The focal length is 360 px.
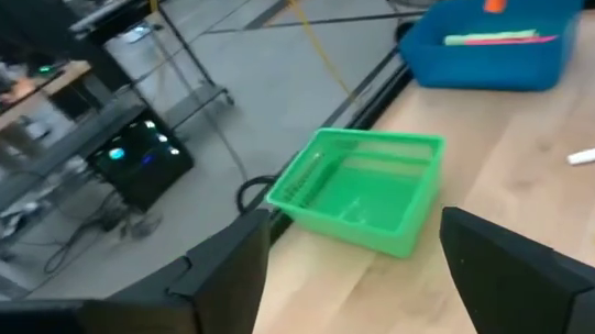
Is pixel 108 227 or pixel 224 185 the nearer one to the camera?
pixel 224 185

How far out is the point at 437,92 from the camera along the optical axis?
453 millimetres

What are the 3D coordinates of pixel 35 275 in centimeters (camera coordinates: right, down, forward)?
(-157.9, 65.4, 225.5)

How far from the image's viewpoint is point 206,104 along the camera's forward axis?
118.28 inches

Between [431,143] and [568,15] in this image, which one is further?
[568,15]

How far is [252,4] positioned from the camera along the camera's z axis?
476.4 cm

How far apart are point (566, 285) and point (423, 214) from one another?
0.266 meters

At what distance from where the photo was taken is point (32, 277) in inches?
88.67

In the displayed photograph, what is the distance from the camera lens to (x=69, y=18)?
2298mm

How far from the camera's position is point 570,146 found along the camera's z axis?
0.312m

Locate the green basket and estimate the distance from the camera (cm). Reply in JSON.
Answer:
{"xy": [362, 195], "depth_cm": 38.4}

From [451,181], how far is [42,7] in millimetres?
2690

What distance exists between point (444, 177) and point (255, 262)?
1.009 feet

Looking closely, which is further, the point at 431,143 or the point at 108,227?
the point at 108,227

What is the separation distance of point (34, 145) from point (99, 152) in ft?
2.032

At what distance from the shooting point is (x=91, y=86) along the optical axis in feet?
7.533

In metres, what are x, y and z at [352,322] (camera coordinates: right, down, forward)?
(0.045, 0.128, 0.292)

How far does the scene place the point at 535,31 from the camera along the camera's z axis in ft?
1.357
